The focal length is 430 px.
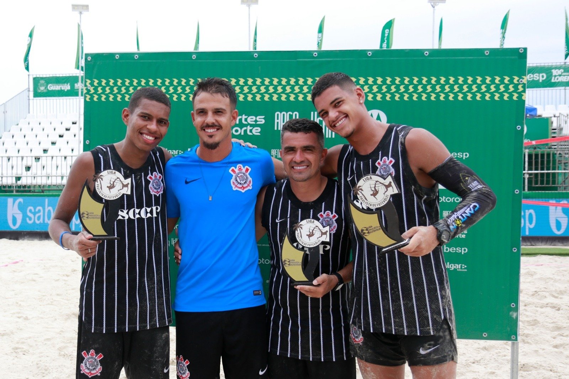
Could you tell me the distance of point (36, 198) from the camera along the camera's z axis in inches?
397

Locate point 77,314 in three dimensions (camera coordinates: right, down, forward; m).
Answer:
(-2.54, 1.53, 5.22)

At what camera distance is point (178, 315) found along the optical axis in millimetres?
2455

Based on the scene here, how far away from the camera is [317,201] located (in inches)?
95.5

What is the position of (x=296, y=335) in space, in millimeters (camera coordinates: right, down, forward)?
(64, 805, 2346)

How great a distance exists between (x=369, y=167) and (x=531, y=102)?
53.2 feet

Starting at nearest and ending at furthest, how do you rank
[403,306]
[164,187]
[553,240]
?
[403,306] < [164,187] < [553,240]

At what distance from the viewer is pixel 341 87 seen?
7.43 feet

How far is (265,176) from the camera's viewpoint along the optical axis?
2680mm

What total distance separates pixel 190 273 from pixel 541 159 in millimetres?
10566

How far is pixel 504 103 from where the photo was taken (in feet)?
10.5

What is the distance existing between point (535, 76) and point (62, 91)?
21.0 m

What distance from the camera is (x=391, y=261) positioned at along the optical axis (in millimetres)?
2205

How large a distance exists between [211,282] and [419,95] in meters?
2.09

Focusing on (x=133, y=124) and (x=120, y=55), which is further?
(x=120, y=55)

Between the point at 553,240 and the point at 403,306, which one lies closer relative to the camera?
the point at 403,306

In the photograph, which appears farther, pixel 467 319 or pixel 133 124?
pixel 467 319

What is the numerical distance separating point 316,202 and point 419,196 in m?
0.56

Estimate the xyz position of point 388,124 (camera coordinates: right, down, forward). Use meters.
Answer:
(0.55, -0.35, 2.27)

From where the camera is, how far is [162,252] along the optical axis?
2510 mm

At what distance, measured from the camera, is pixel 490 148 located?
10.6ft

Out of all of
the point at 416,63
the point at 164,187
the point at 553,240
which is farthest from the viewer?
the point at 553,240

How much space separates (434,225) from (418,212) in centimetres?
25
